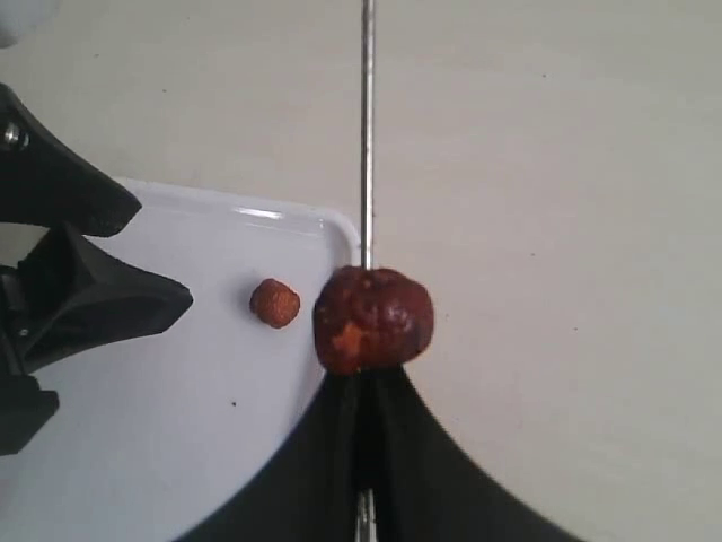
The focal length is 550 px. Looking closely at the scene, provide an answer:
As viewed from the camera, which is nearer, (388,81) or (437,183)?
(437,183)

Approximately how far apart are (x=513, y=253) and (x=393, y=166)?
0.269ft

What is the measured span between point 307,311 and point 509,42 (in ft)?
0.62

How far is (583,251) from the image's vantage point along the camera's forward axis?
0.886ft

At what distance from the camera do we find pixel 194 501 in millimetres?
270

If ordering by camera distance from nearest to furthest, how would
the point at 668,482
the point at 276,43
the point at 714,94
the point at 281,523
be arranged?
1. the point at 281,523
2. the point at 668,482
3. the point at 714,94
4. the point at 276,43

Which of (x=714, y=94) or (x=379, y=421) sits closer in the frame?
(x=379, y=421)

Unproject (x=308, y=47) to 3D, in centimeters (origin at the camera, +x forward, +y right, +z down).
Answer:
(35.2, -3.2, -12.7)

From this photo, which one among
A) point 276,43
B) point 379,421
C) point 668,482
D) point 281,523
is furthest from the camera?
point 276,43

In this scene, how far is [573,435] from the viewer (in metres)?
0.24

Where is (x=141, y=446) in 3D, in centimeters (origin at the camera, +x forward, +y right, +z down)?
(28.4, -11.0, 10.0)

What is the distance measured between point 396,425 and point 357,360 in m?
0.02

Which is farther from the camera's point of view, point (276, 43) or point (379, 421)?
point (276, 43)

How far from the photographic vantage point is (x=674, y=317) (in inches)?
9.90

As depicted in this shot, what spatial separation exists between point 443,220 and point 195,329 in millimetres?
145

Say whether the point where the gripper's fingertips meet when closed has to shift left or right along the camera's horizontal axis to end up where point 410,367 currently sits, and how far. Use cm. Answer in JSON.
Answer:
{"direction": "right", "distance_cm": 2.3}

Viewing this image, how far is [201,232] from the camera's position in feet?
1.05

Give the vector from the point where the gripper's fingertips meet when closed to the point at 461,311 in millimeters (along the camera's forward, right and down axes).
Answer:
(153, 49, -4)

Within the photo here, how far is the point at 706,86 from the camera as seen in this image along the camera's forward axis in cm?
28.4

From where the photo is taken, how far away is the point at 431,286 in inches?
11.07

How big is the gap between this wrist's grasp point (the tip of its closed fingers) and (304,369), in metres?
0.16

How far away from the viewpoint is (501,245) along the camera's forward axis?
28.0cm

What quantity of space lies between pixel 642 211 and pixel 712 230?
0.100 feet

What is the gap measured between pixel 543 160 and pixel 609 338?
0.312ft

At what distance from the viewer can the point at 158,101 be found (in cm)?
36.4

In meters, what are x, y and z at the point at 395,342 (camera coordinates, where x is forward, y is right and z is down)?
(0.103, 0.007, 0.017)

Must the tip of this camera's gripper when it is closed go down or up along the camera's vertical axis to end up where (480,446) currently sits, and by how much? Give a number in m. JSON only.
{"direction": "down", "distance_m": 0.055}
